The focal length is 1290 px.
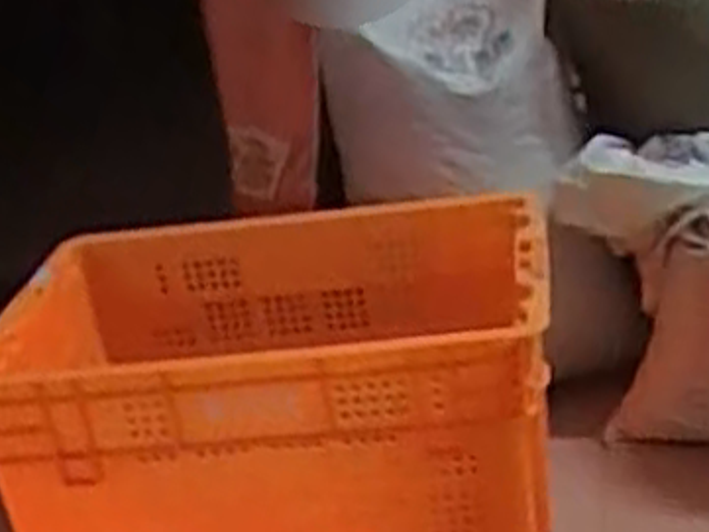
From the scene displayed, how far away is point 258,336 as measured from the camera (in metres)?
1.591

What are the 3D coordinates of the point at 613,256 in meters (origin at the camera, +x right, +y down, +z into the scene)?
(0.336, -0.013, 1.656)

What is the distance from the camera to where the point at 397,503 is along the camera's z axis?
1.277 metres

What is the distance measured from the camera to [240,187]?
5.602 feet

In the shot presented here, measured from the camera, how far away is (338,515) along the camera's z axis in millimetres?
1297

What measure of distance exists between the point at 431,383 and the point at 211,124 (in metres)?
0.686

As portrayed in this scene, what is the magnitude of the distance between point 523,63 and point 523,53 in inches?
1.00

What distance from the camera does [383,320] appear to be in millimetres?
1590

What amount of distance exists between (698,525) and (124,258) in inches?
29.69

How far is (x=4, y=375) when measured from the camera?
1.284 metres

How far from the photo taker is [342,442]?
126.4 cm

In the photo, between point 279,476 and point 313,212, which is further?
point 313,212

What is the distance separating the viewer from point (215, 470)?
1.279 m

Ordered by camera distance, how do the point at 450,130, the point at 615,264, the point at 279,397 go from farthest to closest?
the point at 615,264, the point at 450,130, the point at 279,397

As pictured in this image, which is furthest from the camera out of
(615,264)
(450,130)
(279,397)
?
(615,264)

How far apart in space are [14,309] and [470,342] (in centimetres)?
51.9

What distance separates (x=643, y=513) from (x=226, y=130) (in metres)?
0.701

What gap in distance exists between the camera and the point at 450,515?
127.7 cm

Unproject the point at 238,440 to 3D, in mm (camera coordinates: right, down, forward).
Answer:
(-113, 170, 1257)

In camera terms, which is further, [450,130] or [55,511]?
[450,130]

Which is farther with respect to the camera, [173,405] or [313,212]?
[313,212]

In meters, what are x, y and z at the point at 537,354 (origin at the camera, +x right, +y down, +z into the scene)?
(0.174, 0.084, 1.219)

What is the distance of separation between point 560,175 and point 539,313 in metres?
0.367
